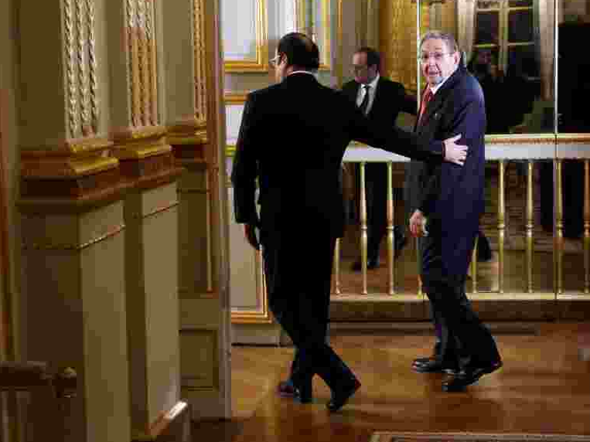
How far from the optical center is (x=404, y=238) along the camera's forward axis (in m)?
6.68

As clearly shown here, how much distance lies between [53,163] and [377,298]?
3.57 m

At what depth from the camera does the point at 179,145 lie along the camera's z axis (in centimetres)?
444

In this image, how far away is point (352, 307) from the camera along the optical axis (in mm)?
6312

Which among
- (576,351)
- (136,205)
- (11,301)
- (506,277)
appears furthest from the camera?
(506,277)

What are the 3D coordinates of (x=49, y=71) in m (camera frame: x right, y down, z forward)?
(-0.62, -0.38, 2.92)

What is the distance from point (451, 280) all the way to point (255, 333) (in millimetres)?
1479

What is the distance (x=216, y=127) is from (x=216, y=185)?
0.24 meters

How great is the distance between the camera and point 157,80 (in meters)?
3.77

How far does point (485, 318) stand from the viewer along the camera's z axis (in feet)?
20.5

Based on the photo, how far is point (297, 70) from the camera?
443cm

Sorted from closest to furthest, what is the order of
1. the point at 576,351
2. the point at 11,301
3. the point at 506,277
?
the point at 11,301, the point at 576,351, the point at 506,277

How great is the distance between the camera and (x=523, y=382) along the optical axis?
4.98 metres

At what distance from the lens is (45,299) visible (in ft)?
9.90

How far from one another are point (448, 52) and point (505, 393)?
1.44 m

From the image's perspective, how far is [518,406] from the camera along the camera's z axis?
462 centimetres

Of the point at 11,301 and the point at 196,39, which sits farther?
the point at 196,39

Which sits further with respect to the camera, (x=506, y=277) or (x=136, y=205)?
(x=506, y=277)

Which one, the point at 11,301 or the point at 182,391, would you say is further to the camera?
the point at 182,391

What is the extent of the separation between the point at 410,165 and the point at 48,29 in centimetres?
225

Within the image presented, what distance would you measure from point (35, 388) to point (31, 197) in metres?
0.53

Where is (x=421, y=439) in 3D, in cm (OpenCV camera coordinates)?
(46, 80, 423)

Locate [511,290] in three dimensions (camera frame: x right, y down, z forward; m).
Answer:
(1.20, 0.39, 6.35)
